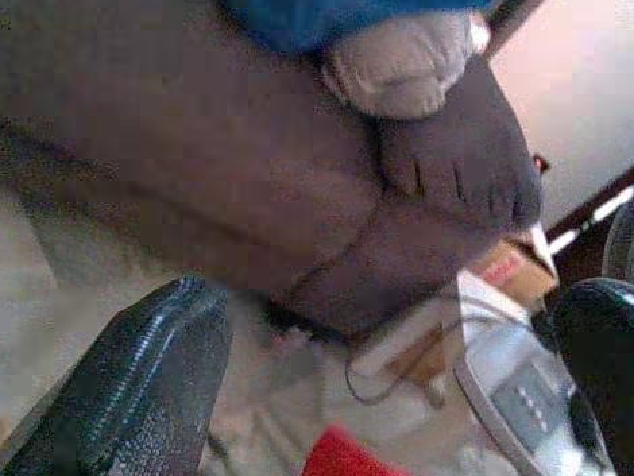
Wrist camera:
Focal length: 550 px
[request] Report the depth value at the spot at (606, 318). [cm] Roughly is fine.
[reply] I'd say 8 centimeters.
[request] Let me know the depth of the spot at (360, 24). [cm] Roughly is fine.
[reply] Looks like 75 centimeters.
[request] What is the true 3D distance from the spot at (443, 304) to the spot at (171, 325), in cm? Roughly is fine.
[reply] About 87 centimeters apart.
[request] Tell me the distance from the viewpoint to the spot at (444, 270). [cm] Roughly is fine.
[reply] 90 centimeters from the camera.
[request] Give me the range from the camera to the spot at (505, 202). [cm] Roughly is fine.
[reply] 78 centimeters.
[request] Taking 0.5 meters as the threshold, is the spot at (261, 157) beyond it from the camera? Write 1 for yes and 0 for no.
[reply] 1
